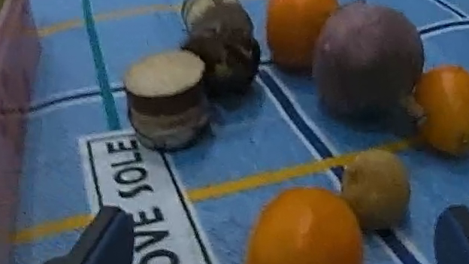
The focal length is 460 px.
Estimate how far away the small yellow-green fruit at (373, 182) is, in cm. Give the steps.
Physical size ≈ 2.8 cm
Opposite edges: (357, 156), (399, 222)
Size in pixels = √((399 - 357)² + (222 - 156)²) = 78 px
Depth = focal length × physical size / size in pixels = 460 × 2.8 / 78 = 16.5 cm
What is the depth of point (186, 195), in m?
0.166
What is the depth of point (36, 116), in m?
0.197
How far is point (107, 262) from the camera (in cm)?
9.2
